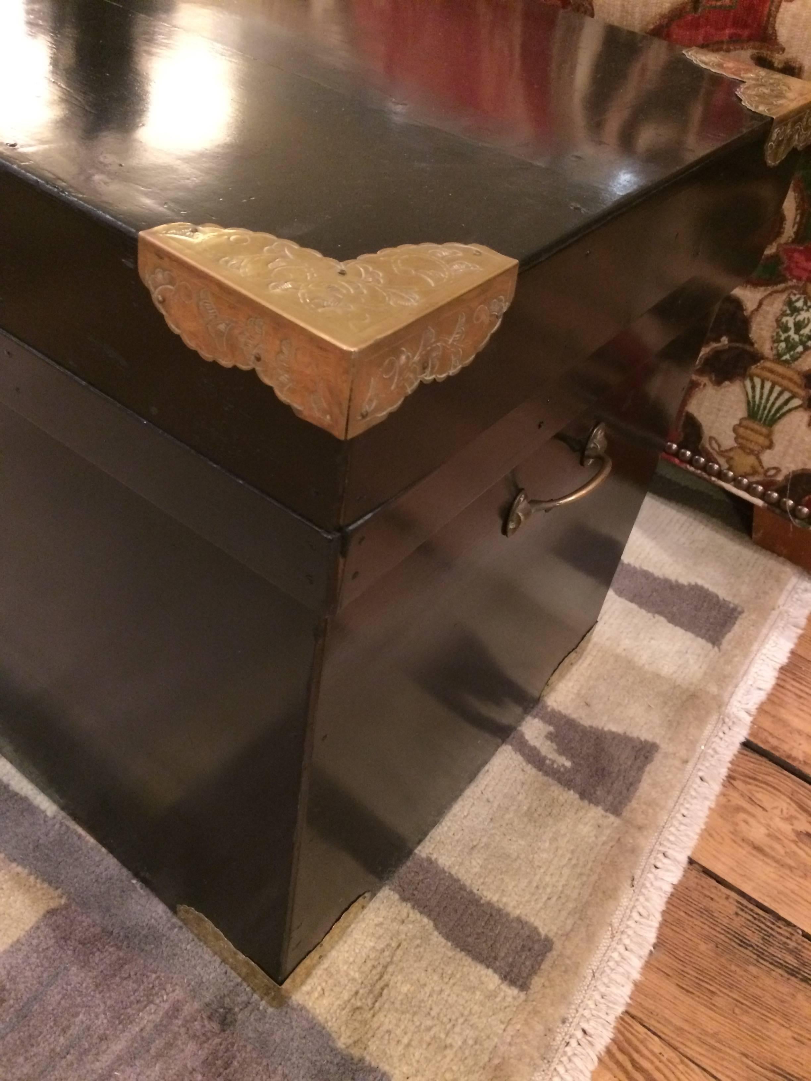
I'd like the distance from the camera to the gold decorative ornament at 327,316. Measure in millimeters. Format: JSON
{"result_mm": 566}
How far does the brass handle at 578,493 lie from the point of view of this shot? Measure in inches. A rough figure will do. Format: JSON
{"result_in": 31}
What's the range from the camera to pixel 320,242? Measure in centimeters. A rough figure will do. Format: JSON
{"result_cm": 61}
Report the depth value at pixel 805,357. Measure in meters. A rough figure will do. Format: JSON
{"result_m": 1.05}
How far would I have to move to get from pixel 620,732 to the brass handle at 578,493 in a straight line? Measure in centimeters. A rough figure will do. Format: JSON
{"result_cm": 28}
